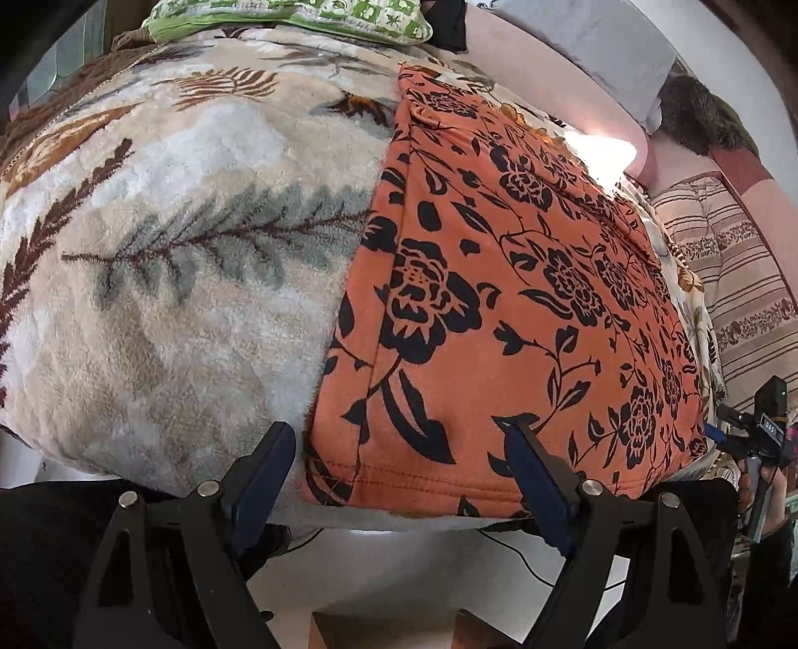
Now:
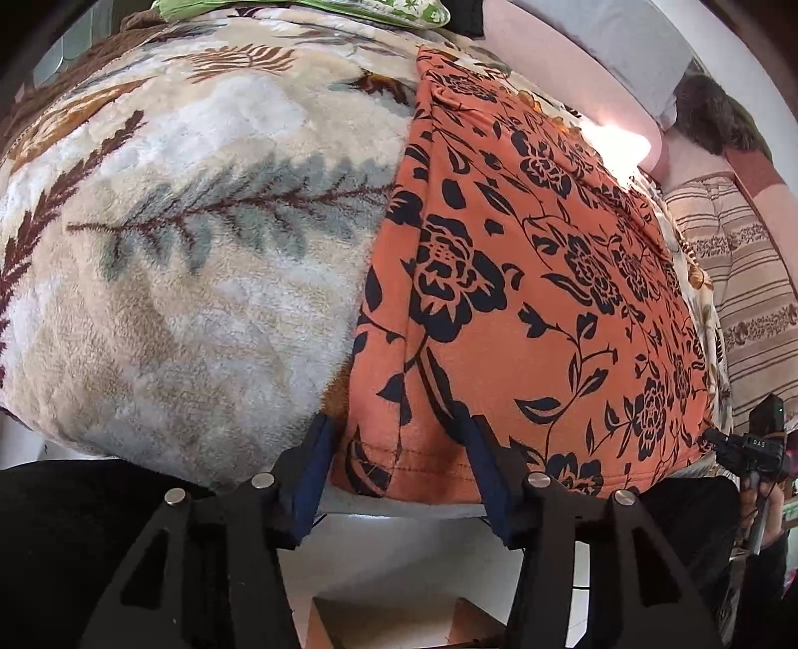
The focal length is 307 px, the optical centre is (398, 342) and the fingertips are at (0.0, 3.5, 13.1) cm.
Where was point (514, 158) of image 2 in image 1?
[494, 174]
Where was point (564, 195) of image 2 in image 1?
[545, 209]
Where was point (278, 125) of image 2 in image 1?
[258, 154]
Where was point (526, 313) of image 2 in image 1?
[502, 331]
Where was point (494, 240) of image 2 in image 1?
[469, 260]
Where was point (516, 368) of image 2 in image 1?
[492, 386]
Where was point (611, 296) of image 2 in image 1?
[593, 307]
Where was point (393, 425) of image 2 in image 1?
[354, 444]
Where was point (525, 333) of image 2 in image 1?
[501, 351]
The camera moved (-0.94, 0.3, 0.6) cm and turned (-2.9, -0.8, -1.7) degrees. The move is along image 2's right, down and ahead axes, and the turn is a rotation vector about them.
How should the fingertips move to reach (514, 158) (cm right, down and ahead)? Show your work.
In image 1: (494, 174)
Lens distortion: too large to triangulate
Estimated depth ≈ 21.8 cm
Right of the camera ≈ 10.2 cm
Down from the camera ≈ -16.1 cm
Offset = (right, down, depth) - fingertips = (10.2, -16.1, 21.8) - (0.0, 3.5, 13.1) = (10.2, -19.6, 8.7) cm
If I closed now, would that point be between the fingertips? no
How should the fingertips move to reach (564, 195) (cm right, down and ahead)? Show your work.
In image 1: (545, 209)
Lens distortion: too large to triangulate
Estimated depth ≈ 23.5 cm
Right of the camera ≈ 15.7 cm
Down from the camera ≈ -13.9 cm
Offset = (right, down, depth) - fingertips = (15.7, -13.9, 23.5) - (0.0, 3.5, 13.1) = (15.7, -17.4, 10.4) cm
If I closed now, would that point be between the fingertips? no
